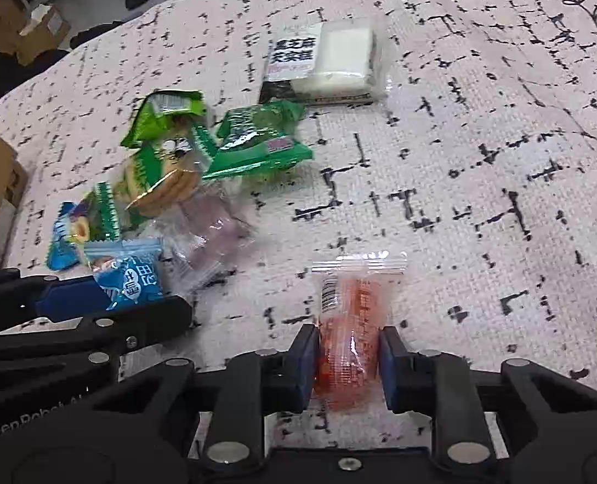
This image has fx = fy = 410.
Query: Quick one: the spot at pixel x=188, y=182 or the spot at pixel x=190, y=346, which is farther out from the camera?
Result: The spot at pixel x=188, y=182
Query: Which is nearer in depth, the spot at pixel x=406, y=353 or the spot at pixel x=490, y=64?
Result: The spot at pixel x=406, y=353
Query: How far is the spot at pixel x=302, y=172 from where the picture was taken?
Result: 21.5 cm
Query: the depth at the spot at pixel x=387, y=139?
Result: 21.0 cm
